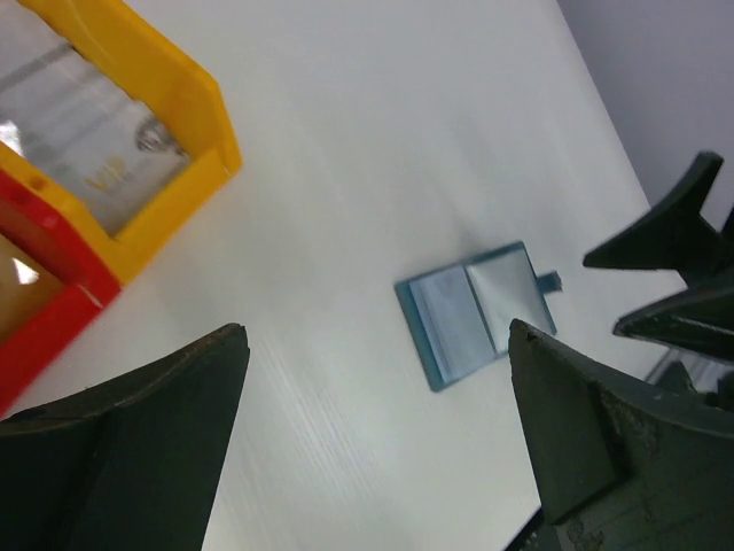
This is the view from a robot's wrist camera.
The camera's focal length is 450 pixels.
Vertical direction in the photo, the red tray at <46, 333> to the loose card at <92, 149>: up.
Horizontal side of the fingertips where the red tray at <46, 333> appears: left
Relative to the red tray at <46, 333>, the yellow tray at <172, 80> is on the right in the image.
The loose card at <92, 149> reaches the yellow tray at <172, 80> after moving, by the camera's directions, 50 mm right, 43 mm up and 1 mm forward.
